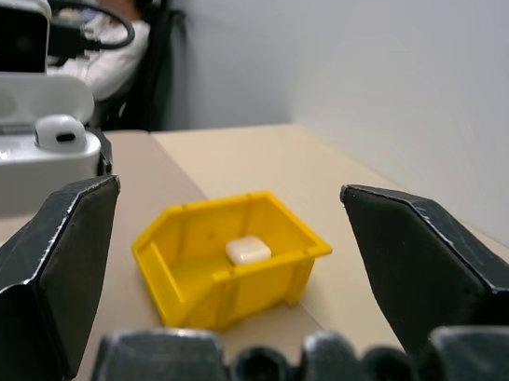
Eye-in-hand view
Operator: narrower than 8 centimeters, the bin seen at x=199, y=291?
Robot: No.
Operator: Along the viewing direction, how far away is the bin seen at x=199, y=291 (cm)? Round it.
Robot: 31 centimeters.
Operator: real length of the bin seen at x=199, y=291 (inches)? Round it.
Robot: 7 inches.
